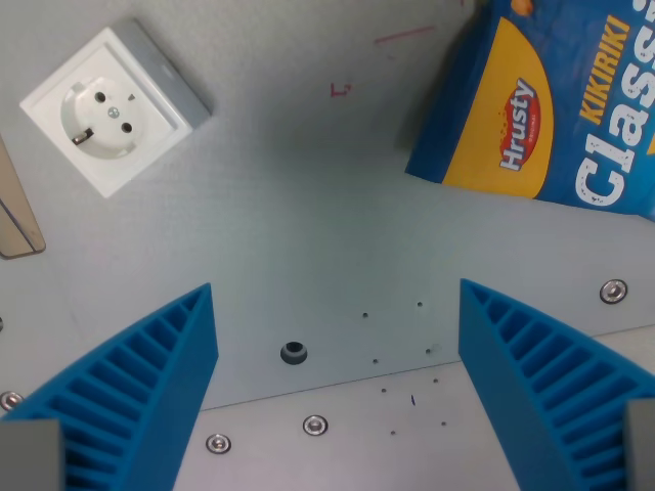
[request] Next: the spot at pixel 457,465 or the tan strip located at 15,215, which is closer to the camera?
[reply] the tan strip located at 15,215
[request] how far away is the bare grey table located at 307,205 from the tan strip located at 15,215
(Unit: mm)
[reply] 175 mm
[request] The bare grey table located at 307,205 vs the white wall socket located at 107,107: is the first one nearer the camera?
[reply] nope
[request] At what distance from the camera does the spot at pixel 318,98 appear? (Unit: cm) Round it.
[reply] 35 cm
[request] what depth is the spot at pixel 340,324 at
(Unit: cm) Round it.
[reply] 41 cm
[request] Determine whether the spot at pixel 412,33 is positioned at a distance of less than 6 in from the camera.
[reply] nope
